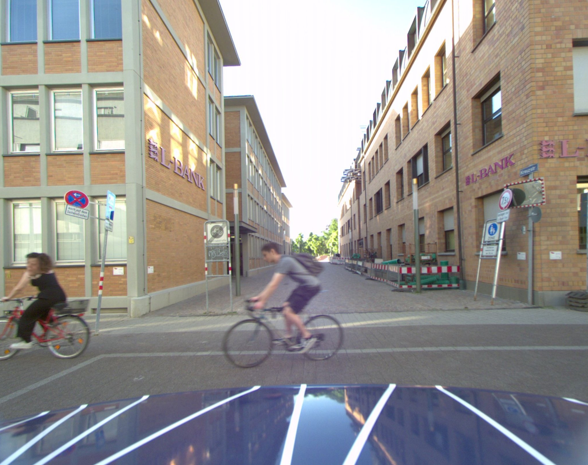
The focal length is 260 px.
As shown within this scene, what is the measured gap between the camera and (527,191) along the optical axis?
696 cm

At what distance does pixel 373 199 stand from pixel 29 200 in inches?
940

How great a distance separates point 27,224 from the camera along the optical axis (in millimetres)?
7914

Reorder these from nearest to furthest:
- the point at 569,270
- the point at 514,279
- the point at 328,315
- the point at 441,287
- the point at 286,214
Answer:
the point at 328,315 < the point at 569,270 < the point at 514,279 < the point at 441,287 < the point at 286,214

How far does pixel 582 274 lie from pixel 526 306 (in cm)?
152

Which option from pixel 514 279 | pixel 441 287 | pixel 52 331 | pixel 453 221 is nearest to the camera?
pixel 52 331

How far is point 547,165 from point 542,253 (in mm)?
2363

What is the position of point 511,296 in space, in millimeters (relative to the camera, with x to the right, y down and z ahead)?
(6697, 1976, 7685)

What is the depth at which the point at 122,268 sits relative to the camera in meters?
7.63

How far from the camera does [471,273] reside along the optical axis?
32.1 feet

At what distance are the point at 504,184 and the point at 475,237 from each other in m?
2.23

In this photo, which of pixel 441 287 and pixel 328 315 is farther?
pixel 441 287

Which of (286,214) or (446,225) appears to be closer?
(446,225)

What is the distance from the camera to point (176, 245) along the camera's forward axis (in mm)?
9984

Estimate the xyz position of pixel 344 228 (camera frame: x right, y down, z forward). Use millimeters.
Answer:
(9839, -690, 50104)

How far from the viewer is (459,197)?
10.5 m

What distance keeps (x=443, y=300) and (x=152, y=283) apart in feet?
31.8

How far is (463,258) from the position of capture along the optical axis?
1032 centimetres

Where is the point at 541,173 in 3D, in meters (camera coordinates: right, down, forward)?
(6.68, -1.57, 6.97)

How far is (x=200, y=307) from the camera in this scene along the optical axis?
29.5ft

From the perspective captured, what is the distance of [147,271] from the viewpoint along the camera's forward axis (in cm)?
815

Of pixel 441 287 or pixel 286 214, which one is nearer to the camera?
pixel 441 287

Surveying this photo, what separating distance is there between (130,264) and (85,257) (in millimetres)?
1338
